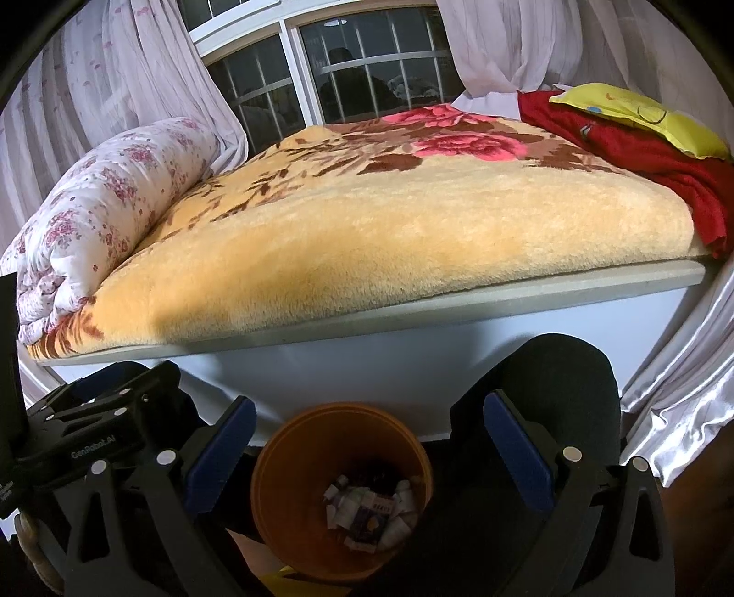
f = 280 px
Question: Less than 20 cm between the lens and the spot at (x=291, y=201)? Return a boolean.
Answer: False

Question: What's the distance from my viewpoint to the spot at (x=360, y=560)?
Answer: Estimated at 38.3 cm.

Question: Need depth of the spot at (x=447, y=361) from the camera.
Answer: Maybe 29.5 cm.

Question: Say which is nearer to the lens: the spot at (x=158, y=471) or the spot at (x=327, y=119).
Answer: Looks like the spot at (x=158, y=471).

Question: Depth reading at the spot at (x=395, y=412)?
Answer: 39.2 cm from the camera.

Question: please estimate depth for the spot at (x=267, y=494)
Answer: Approximately 31.8 cm.

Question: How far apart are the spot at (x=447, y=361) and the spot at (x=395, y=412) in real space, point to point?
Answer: Somewhere around 14.0 cm.

